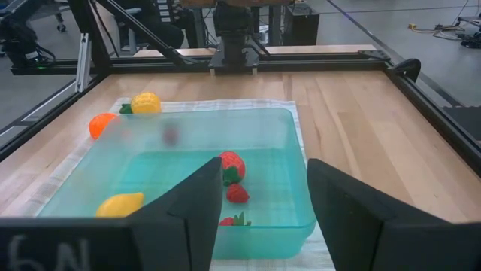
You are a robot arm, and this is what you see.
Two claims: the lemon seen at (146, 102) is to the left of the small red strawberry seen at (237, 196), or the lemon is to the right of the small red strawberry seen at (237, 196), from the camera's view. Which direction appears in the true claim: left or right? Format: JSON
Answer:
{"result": "left"}
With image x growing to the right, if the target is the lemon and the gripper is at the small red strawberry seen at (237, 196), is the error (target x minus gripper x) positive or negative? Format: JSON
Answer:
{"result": "negative"}
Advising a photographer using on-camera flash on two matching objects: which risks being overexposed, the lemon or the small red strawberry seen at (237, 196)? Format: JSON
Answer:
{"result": "the small red strawberry"}
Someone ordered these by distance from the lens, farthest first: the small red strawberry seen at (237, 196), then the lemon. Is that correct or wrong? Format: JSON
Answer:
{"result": "wrong"}
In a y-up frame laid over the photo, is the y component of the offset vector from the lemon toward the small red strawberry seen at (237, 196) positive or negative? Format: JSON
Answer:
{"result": "negative"}
